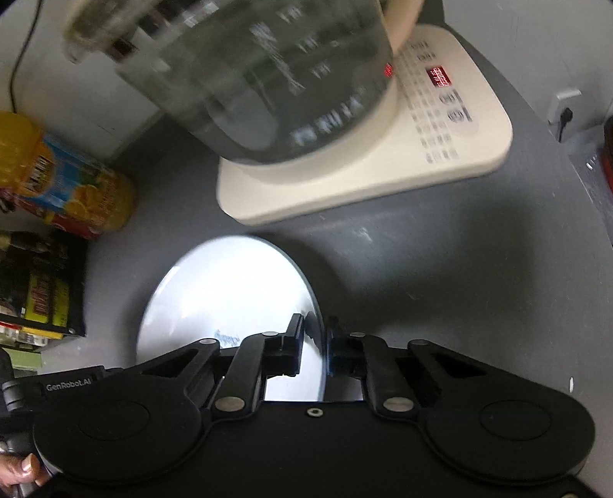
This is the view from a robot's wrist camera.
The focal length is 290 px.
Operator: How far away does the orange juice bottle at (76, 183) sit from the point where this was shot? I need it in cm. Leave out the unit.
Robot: 23.4
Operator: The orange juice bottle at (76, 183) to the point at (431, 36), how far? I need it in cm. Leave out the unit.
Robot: 37.8
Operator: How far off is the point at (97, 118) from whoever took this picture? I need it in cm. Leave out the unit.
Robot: 24.5
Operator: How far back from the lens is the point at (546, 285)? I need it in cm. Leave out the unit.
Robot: 12.4
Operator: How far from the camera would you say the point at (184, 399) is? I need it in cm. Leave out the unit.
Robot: 5.4
